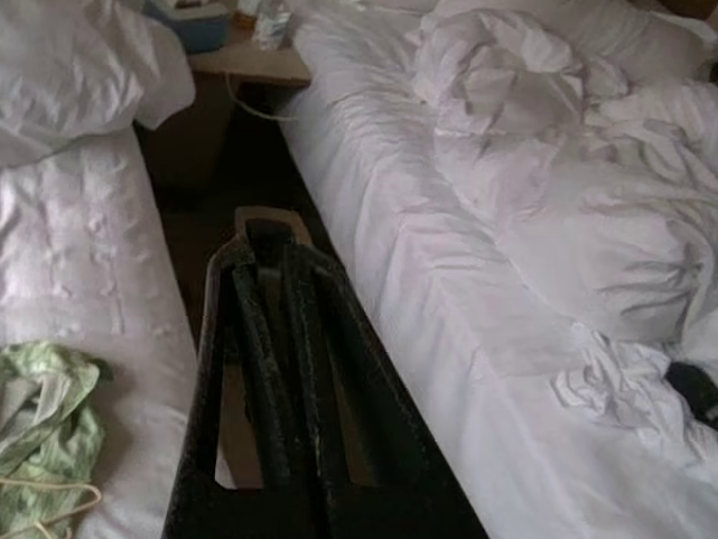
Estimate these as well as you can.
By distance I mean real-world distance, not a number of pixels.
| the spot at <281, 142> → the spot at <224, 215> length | 0.26 metres |
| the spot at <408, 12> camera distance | 1.94 metres |
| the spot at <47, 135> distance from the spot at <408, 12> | 1.20 metres |
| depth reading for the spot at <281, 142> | 1.87 metres |
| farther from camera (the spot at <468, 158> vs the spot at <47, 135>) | the spot at <468, 158> |
